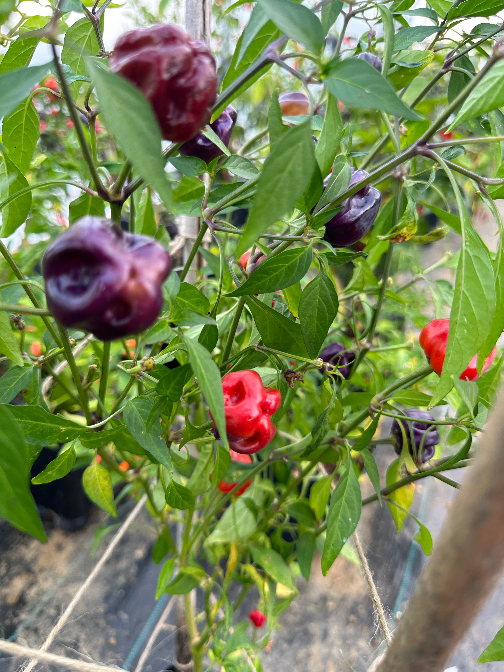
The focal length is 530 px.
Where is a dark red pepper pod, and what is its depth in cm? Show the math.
Pixel: (104, 278)
Endpoints: (42, 258), (162, 298)
Apparent size = √((162 - 42)² + (298 - 258)²) = 126 px
Real size ≈ 3.4 cm
Depth = focal length × real size / apparent size = 530 × 3.4 / 126 = 14.3 cm
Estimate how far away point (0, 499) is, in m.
0.149
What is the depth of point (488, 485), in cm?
12.1
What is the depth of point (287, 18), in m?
0.151
